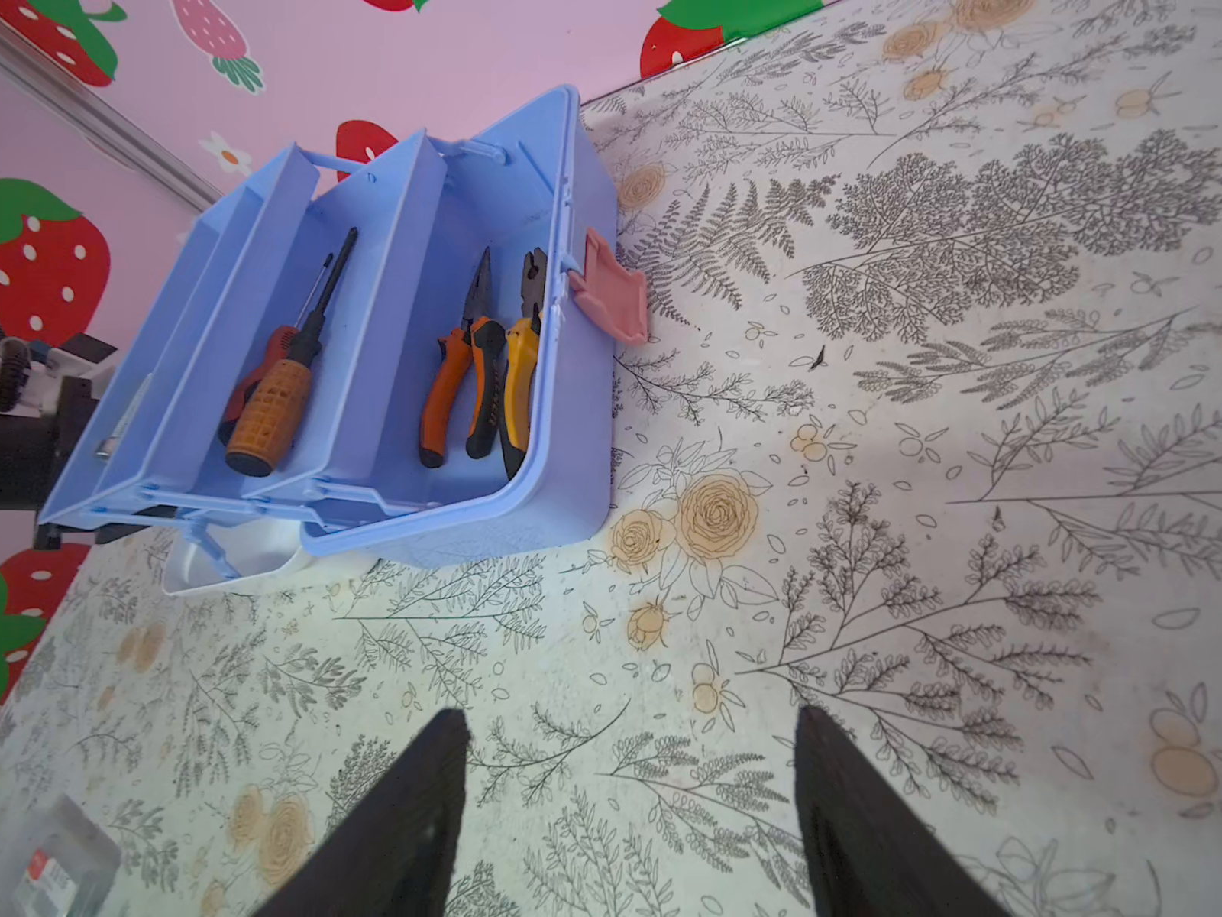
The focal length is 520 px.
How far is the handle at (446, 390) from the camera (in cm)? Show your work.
True span ≈ 9.4 cm
Opposite edges: (430, 468), (459, 328)
Apparent span = √((459 − 430)² + (468 − 328)²) = 143 px
Distance from the camera = focal length × true span / apparent span = 520 × 9.4 / 143 = 34.2 cm
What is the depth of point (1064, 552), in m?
0.172
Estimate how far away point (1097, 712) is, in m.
0.154
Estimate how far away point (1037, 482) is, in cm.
18.4
